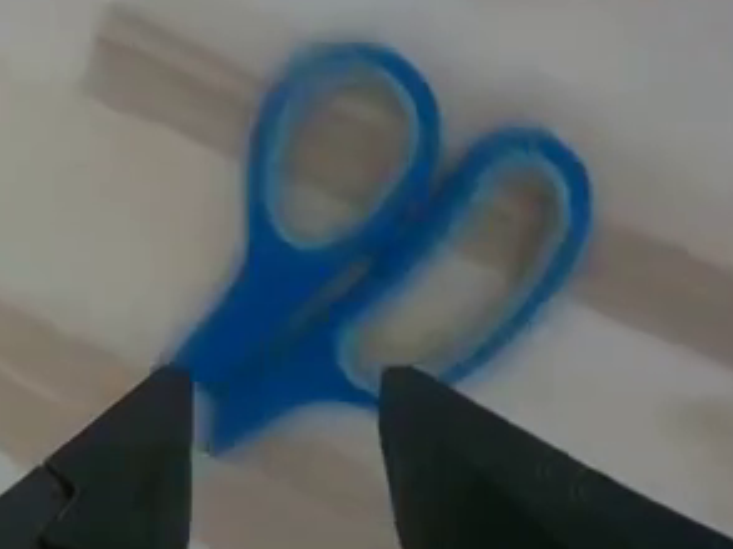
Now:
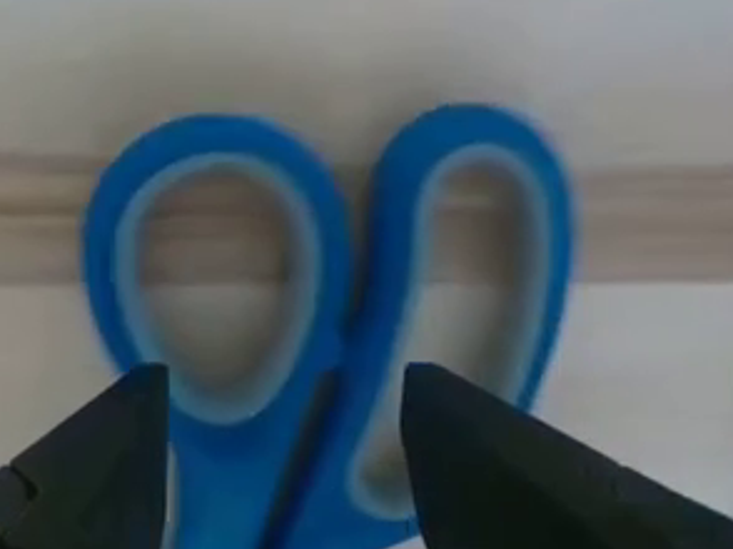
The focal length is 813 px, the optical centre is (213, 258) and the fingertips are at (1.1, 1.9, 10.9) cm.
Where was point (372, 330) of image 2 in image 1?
[405, 253]
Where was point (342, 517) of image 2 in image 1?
[323, 369]
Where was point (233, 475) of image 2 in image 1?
[272, 283]
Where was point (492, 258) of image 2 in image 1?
[508, 254]
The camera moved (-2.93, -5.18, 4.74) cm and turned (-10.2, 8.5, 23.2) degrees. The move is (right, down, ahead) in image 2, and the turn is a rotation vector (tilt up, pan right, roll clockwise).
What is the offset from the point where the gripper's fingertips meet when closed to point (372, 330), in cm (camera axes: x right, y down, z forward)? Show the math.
In image 1: (405, 253)
Lens distortion: small
Corrected for the turn = (405, 253) rotated by (10.2, -8.5, -23.2) degrees = (241, 60)
Parallax in y = 60 - 330 = -270 px
Pixels from centre = 60 - 258 = -198 px
Depth = (focal length * move down - pixels from centre * move ahead) / parallax = (813 * (-5.18) - (-198) * 4.74) / (-270) = (-4211.34 - (-938.52)) / (-270) = -3272.82 / (-270) = 12.1 cm
Right of the camera = (x - centre x) * depth / focal length = (372 - 213) * 12.1 / 813 = 2.4 cm
Down from the camera = (y - centre y) * depth / focal length = (330 - 258) * 12.1 / 813 = 1.1 cm
From the fingertips = (right, down, depth) - fingertips = (2.4, 1.1, 12.1) - (1.1, 1.9, 10.9) = (1.3, -0.8, 1.2) cm
If I closed now, would that point be between the fingertips? maybe
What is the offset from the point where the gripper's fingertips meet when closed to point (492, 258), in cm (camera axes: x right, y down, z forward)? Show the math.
In image 1: (508, 254)
Lens distortion: small
Corrected for the turn = (508, 254) rotated by (10.2, -8.5, -23.2) degrees = (333, 23)
Parallax in y = 23 - 258 = -235 px
Pixels from centre = 23 - 258 = -235 px
Depth = (focal length * move down - pixels from centre * move ahead) / parallax = (813 * (-5.18) - (-235) * 4.74) / (-235) = (-4211.34 - (-1113.9)) / (-235) = -3097.44 / (-235) = 13.2 cm
Right of the camera = (x - centre x) * depth / focal length = (492 - 213) * 13.2 / 813 = 4.5 cm
Down from the camera = (y - centre y) * depth / focal length = (258 - 258) * 13.2 / 813 = 0.0 cm
From the fingertips = (right, down, depth) - fingertips = (4.5, 0.0, 13.2) - (1.1, 1.9, 10.9) = (3.4, -1.9, 2.3) cm
If I closed now, would that point be between the fingertips? no
